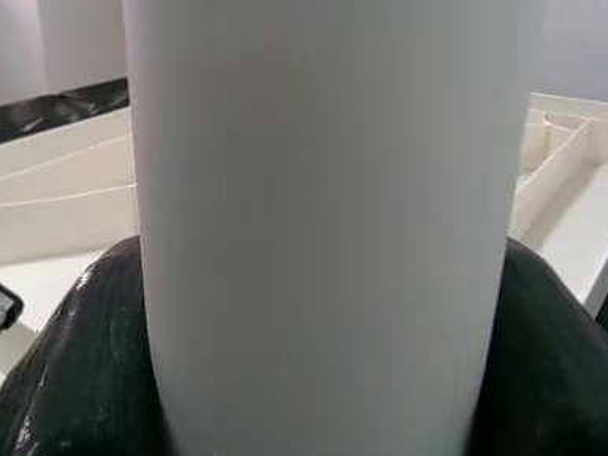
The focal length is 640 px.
Can you tell how far the spot at pixel x=97, y=211 is from the camera in mm? No need to be exact.
It's about 327mm away.
Which has the larger distance to the camera, the spot at pixel x=580, y=155 or the spot at pixel x=439, y=306?
The spot at pixel x=580, y=155 is the more distant one.
What is the depth value of the spot at pixel x=143, y=243 in mm? No need to be exact.
Approximately 63mm.
i need the depth for the spot at pixel x=127, y=309
In mm, please. No need to be exact.
Maybe 65mm.
Say whether the spot at pixel x=155, y=257 is located less than 100mm from the camera that shot this. Answer yes or no.
yes
How far from the camera would you say the spot at pixel x=21, y=391 is in mm? No need to be exact.
58mm, roughly.
Between the spot at pixel x=580, y=155 and the spot at pixel x=21, y=391, how far is it in mm? No need to be exact.
It's about 477mm.
